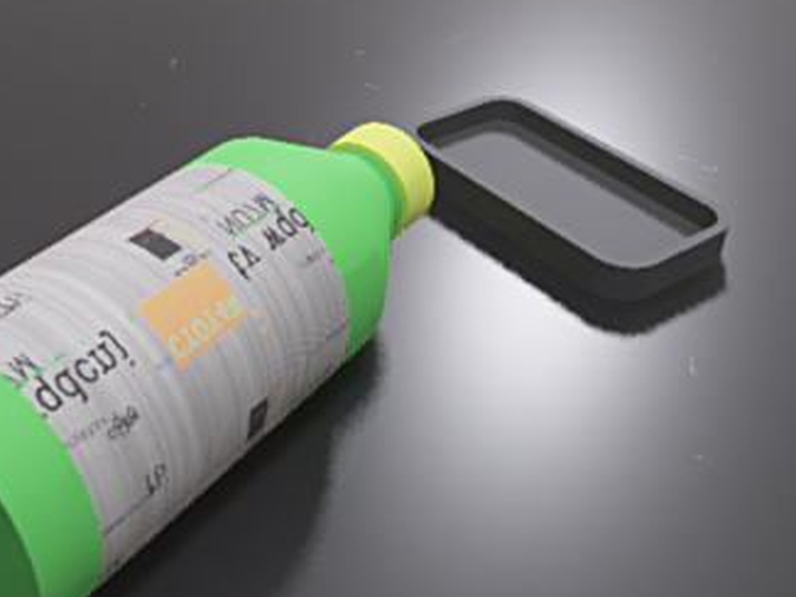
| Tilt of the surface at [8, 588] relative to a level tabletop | 90 deg |
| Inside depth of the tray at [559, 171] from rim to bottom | 0.008 meters |
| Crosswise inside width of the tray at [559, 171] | 0.046 meters |
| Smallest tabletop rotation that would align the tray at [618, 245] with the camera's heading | 44 deg |
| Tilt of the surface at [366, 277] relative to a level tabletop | 73 deg |
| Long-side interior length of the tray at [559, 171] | 0.094 meters |
